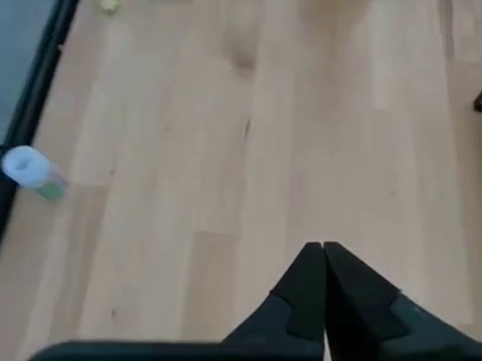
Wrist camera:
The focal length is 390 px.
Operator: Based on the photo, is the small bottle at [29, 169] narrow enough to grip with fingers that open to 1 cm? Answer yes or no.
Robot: no
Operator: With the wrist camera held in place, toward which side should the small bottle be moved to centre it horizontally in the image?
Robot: right
